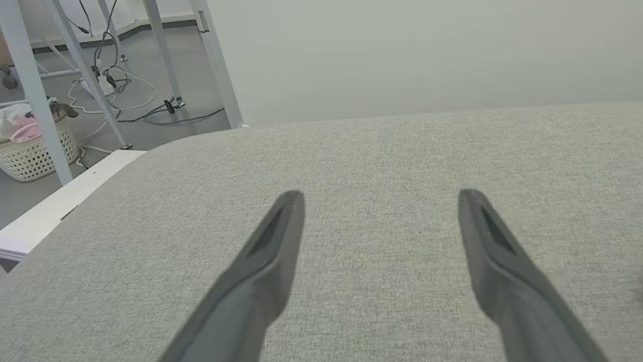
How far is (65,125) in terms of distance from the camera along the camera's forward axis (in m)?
1.369

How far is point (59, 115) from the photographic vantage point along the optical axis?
136.8 cm

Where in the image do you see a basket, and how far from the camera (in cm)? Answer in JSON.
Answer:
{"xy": [21, 137], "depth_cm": 125.9}

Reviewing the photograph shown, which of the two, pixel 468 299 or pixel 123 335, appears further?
pixel 123 335

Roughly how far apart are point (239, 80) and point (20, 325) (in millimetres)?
547

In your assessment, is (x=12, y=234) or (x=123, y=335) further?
(x=12, y=234)

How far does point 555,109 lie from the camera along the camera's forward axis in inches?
15.97

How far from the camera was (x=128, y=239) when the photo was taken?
0.341m

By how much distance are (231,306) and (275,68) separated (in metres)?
0.685

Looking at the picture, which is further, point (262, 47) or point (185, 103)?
point (185, 103)

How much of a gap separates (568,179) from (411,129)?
0.172 metres

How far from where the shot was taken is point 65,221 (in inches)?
16.36

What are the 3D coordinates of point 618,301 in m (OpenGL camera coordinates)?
(0.166, -0.068, -0.197)

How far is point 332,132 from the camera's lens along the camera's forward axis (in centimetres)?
43.8

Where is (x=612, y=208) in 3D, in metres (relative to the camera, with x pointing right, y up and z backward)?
(0.207, -0.020, -0.252)

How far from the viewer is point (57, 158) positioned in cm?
110.4

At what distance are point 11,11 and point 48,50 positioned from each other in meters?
2.291

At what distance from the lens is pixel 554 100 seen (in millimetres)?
627
